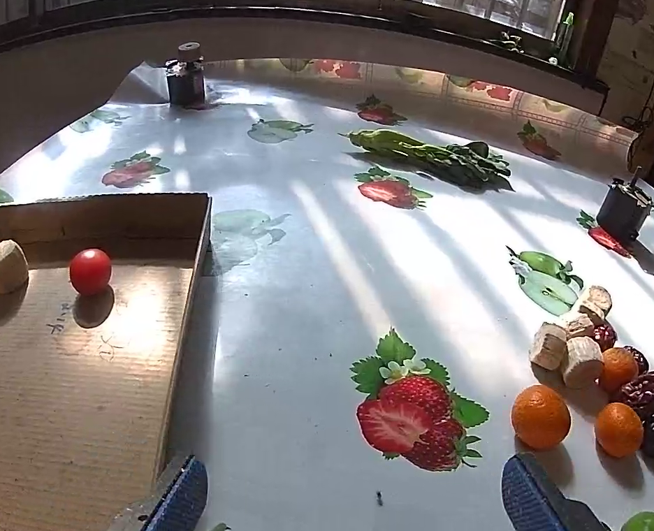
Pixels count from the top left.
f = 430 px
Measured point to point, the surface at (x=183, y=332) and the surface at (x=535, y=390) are 185 millimetres apart.
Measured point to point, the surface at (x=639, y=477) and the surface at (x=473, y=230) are 251 millimetres apart.
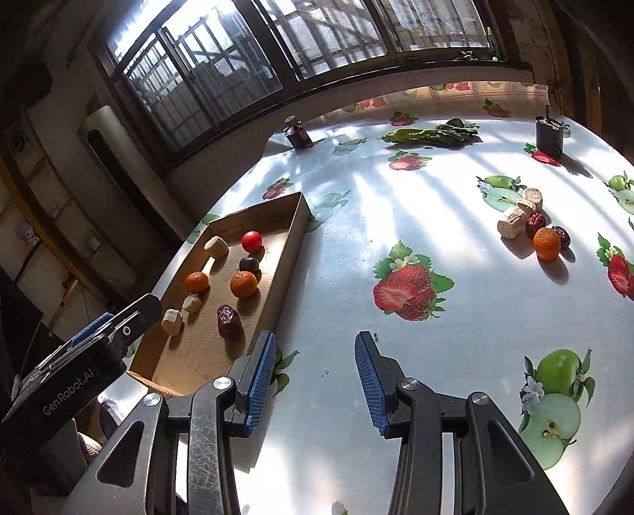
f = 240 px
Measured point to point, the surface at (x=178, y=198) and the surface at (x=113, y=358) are 2165 millimetres apart.
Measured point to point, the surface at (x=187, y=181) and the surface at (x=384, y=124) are 1710 millimetres apart.
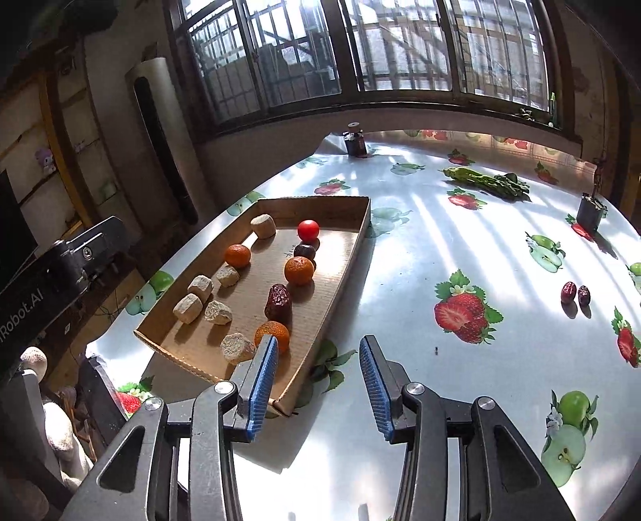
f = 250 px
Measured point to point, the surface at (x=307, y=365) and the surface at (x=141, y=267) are 1665 millimetres apart.
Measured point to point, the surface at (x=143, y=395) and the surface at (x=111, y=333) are 139 millimetres apart.
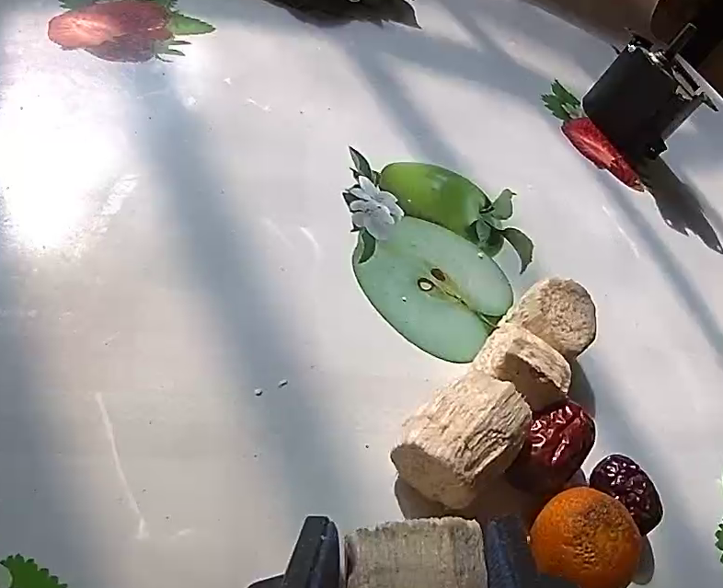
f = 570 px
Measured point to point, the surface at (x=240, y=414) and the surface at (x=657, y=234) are 236 millimetres apart.
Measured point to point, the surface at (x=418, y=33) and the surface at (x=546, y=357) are 223 millimetres apart.
